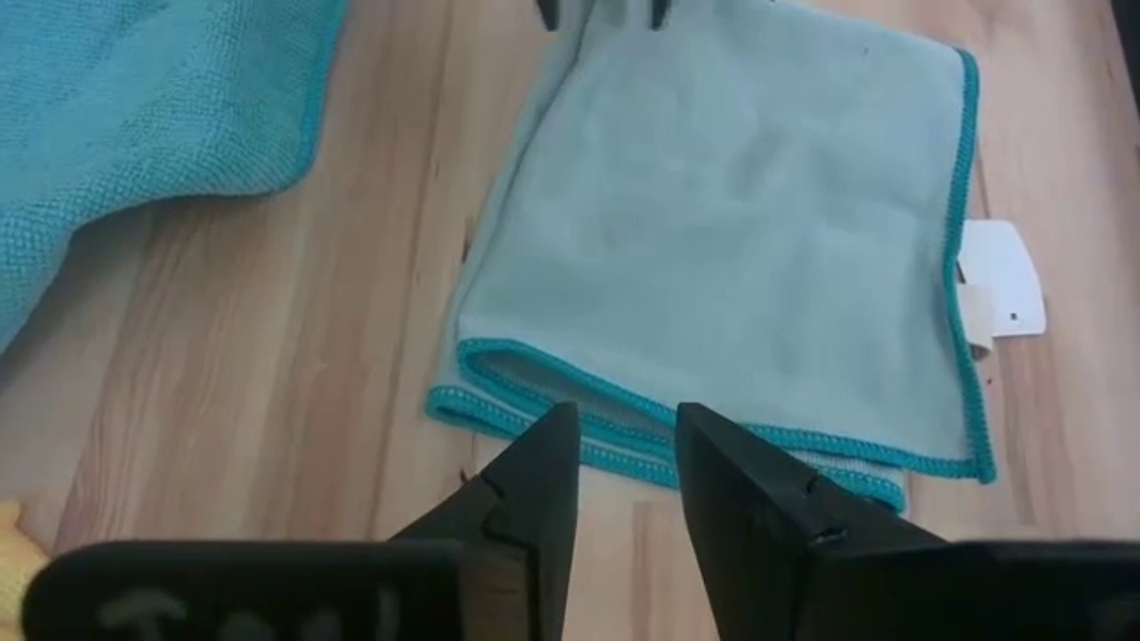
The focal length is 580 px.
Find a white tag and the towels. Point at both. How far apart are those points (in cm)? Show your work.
White tag: pixel (998, 283), depth ≈ 23.2 cm
Towels: pixel (553, 294), depth ≈ 19.2 cm
Difference in the image plane ≈ 17.9 cm
Depth difference = 23.2 - 19.2 = 4.0 cm
Distance = √(difference in the image plane² + depth difference²) = √(17.9² + 4.0²) = 18.3 cm
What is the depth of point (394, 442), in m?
0.170
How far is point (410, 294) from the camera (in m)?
0.183
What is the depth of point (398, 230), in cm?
18.7
